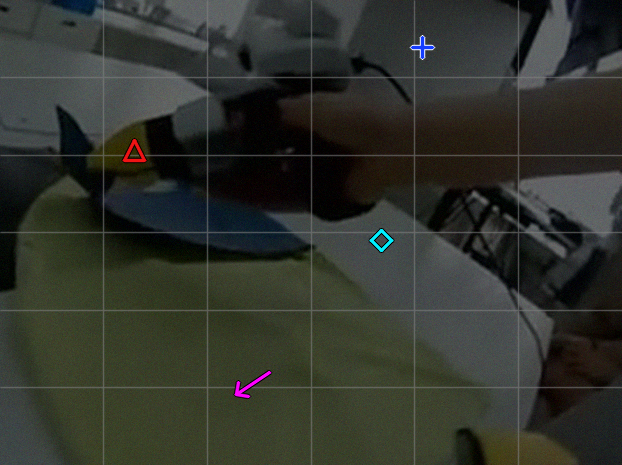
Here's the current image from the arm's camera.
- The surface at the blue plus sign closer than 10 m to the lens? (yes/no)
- yes
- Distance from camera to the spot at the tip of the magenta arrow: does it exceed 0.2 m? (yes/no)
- yes
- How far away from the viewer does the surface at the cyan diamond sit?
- Approximately 0.74 m.
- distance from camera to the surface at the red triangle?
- 0.30 m, roughly.
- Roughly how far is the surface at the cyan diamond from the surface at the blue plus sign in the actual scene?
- Estimated: 4.97 m.
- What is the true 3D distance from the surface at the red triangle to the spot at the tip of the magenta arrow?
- They're about 0.17 m apart.
